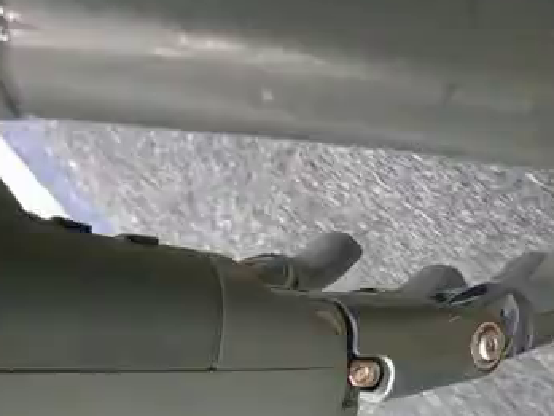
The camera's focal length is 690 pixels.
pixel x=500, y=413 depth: 831 mm.
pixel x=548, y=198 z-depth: 685 mm.
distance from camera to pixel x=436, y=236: 824 mm.
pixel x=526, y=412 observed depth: 798 mm.
